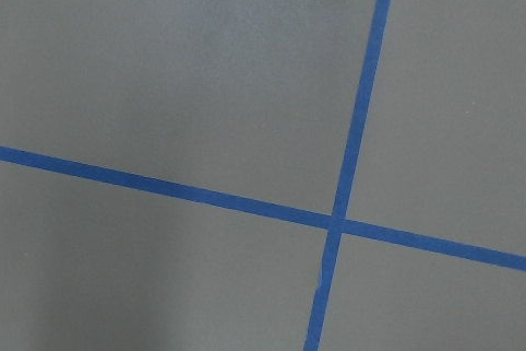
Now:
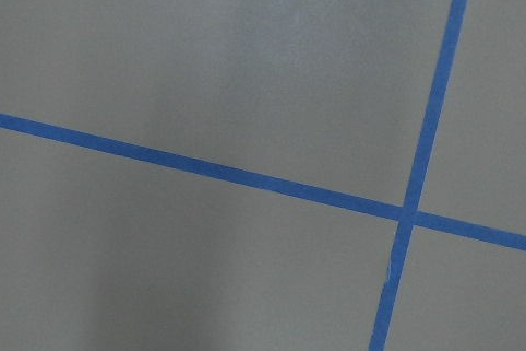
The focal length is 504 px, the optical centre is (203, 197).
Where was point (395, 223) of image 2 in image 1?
[325, 232]
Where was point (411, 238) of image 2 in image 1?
[340, 246]
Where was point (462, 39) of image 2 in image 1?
[383, 54]
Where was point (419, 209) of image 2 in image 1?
[347, 217]
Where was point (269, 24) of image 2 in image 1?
[199, 40]
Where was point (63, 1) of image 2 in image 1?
out of view
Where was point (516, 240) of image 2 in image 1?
[438, 244]
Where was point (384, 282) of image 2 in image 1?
[316, 289]
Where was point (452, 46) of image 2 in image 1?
[374, 61]
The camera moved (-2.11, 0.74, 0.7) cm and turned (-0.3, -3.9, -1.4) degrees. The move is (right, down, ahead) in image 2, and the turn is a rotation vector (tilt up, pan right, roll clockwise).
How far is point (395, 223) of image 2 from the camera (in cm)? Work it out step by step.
Same point in image 1: (325, 232)
Lens distortion: small
Corrected for the turn = (325, 232) rotated by (0.3, 3.9, 1.4) degrees = (361, 233)
Parallax in x = 361 - 395 = -34 px
Pixels from centre = 361 - 203 = 158 px
Depth = (focal length * move right - pixels from centre * move ahead) / parallax = (504 * (-2.11) - 158 * 0.7) / (-34) = (-1063.44 - 110.6) / (-34) = -1174.04 / (-34) = 34.5 cm
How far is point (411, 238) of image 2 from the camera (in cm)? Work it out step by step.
Same point in image 1: (340, 246)
Lens distortion: small
Corrected for the turn = (340, 246) rotated by (0.3, 3.9, 1.4) degrees = (376, 248)
Parallax in x = 376 - 411 = -35 px
Pixels from centre = 376 - 203 = 173 px
Depth = (focal length * move right - pixels from centre * move ahead) / parallax = (504 * (-2.11) - 173 * 0.7) / (-35) = (-1063.44 - 121.1) / (-35) = -1184.54 / (-35) = 33.8 cm
